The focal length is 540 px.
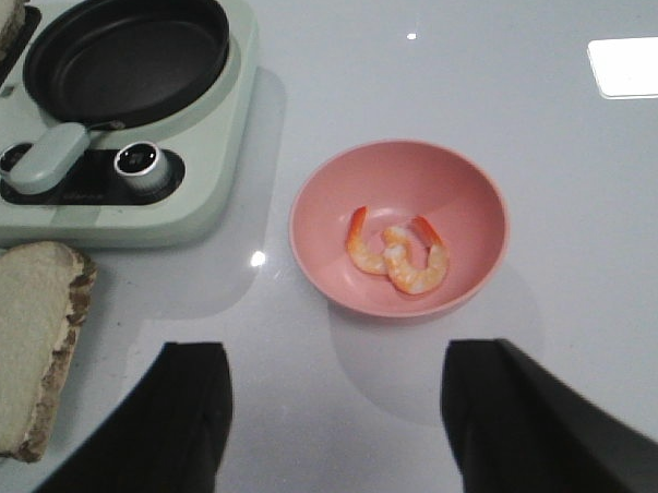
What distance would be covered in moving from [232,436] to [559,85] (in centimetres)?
38.2

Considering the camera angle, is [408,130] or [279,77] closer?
[408,130]

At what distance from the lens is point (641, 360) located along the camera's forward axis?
1.089 ft

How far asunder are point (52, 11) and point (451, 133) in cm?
38.3

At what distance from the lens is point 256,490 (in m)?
0.317

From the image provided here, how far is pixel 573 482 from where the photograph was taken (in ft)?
0.249

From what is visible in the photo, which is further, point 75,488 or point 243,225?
point 243,225

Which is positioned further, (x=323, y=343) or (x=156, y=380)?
(x=323, y=343)

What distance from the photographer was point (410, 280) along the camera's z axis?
14.01 inches

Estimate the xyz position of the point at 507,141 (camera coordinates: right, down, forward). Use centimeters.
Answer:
(14.4, -8.5, 43.4)

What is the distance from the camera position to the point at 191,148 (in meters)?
0.383

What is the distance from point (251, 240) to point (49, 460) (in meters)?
0.193

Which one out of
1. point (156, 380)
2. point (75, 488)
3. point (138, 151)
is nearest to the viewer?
point (75, 488)

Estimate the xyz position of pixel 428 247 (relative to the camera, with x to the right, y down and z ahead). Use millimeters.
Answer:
(68, 0, 370)

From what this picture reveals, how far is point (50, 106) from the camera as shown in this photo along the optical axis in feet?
1.341

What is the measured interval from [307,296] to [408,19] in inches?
12.35

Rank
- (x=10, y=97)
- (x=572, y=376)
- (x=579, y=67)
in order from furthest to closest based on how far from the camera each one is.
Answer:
(x=579, y=67) > (x=10, y=97) > (x=572, y=376)

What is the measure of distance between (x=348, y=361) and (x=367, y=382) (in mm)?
18

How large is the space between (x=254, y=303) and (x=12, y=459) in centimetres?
17.7

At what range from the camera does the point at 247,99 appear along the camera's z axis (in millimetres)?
431

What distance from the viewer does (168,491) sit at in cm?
7.4

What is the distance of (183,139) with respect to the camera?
390 millimetres

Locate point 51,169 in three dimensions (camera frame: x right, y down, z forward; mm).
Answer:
(-171, -48, 332)
